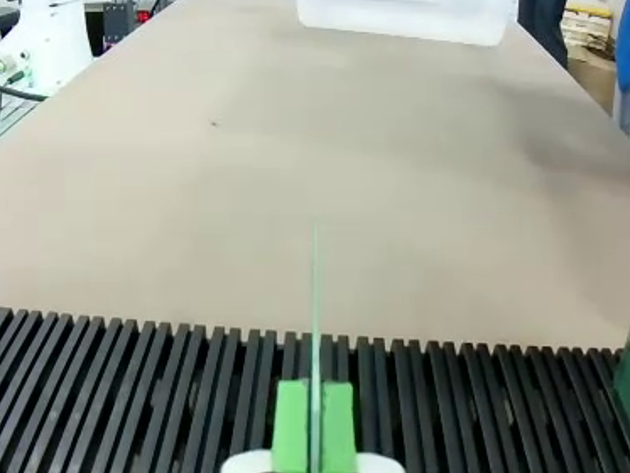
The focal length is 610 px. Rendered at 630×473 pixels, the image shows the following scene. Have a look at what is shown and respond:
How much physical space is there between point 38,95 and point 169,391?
743mm

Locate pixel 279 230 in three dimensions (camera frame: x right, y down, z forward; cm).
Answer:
(-2.2, -0.4, 37.1)

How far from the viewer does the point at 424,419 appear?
0.225m

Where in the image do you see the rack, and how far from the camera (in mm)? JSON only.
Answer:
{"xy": [19, 407], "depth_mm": 211}

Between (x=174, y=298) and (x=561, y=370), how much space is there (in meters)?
0.196

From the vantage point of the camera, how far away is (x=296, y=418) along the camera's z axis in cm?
12.9

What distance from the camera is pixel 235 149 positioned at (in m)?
0.468

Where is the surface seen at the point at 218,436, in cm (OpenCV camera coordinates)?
(-3.6, 7.4, 21.3)

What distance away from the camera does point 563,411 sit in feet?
0.757

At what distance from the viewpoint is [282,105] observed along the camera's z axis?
1.822ft

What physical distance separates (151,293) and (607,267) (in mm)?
280

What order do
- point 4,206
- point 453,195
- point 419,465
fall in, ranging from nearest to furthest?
point 419,465, point 4,206, point 453,195

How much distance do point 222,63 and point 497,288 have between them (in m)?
0.448

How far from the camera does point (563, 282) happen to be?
1.123 ft

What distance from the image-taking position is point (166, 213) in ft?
1.253

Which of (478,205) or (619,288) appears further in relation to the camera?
(478,205)

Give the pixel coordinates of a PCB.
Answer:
(316, 342)

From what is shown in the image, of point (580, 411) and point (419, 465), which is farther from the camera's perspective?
point (580, 411)

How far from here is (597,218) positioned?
414mm
